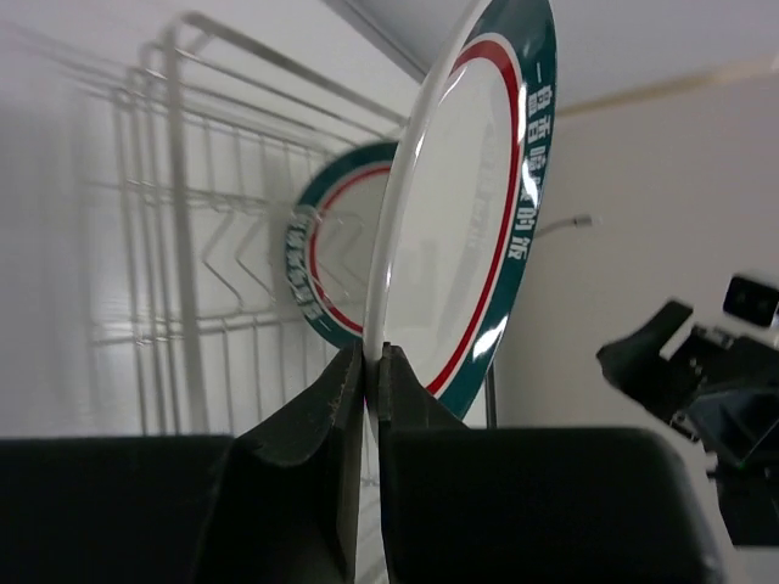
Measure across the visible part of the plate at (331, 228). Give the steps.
Physical size: about 16.9 cm
Edges: (314, 329), (347, 153)
Apparent size = sqrt((347 - 314)^2 + (329 - 153)^2) = 179 px
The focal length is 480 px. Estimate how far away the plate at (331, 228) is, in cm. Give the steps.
Distance = focal length * physical size / apparent size = 480 * 16.9 / 179 = 45.3 cm
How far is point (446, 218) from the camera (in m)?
0.194
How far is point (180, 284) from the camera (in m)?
0.369
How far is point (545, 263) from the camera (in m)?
1.070
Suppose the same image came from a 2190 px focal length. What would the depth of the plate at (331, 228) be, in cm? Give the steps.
Distance = focal length * physical size / apparent size = 2190 * 16.9 / 179 = 206.8 cm
